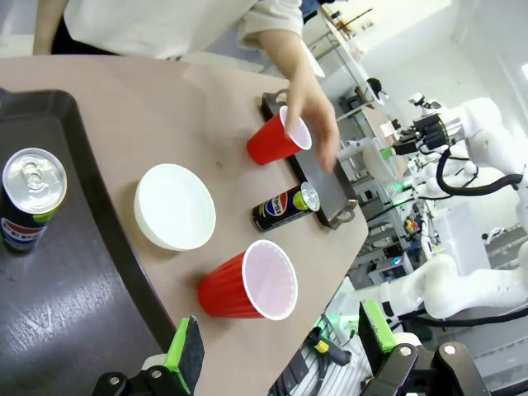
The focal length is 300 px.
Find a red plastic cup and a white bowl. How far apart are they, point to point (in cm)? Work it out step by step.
Red plastic cup: at (239, 285), depth ≈ 32.3 cm
White bowl: at (175, 212), depth ≈ 34.7 cm
Gap in the image plane ≈ 11.2 cm
Depth gap = 34.7 - 32.3 = 2.4 cm
Distance = sqrt(gap in the image plane^2 + depth gap^2) = sqrt(11.2^2 + 2.4^2) = 11.5 cm
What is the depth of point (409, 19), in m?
2.750
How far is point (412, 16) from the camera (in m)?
2.722
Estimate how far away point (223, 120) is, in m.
0.580
